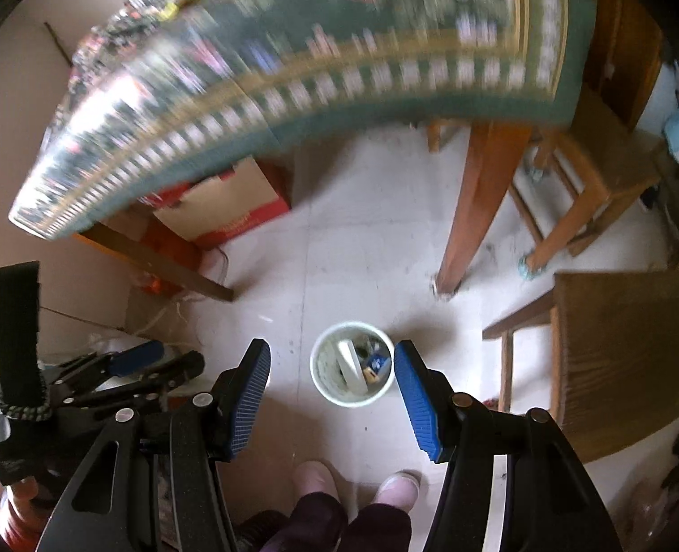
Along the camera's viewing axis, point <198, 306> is eighty-nine centimetres out.
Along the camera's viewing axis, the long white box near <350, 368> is sixty-three centimetres out.
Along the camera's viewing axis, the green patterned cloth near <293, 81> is thirteen centimetres out.
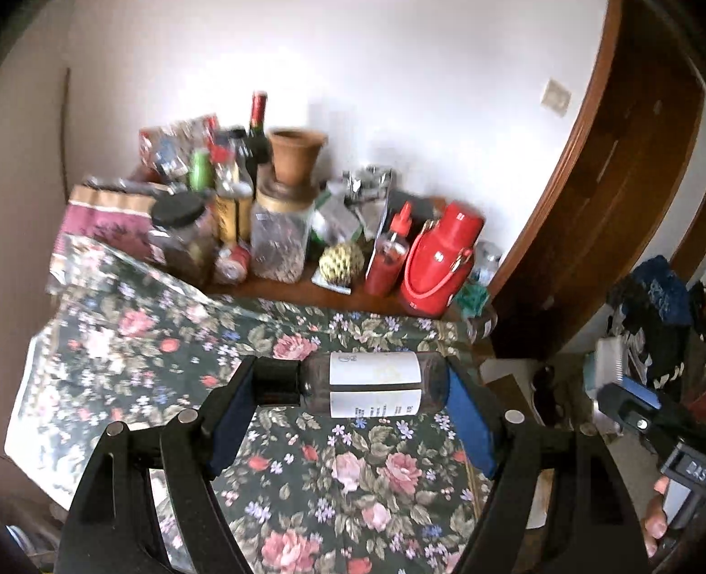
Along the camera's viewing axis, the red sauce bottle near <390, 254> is forty-five centimetres out.
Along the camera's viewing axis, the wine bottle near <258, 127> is forty-two centimetres out.
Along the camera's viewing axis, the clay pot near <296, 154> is thirty-four centimetres out.
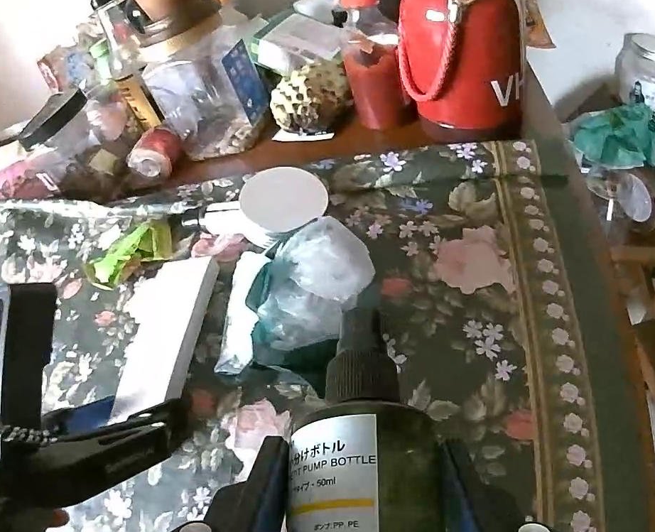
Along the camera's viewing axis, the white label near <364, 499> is eight centimetres out.
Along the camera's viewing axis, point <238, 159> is forty-five centimetres out.
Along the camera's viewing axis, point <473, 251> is twenty-eight centimetres out.
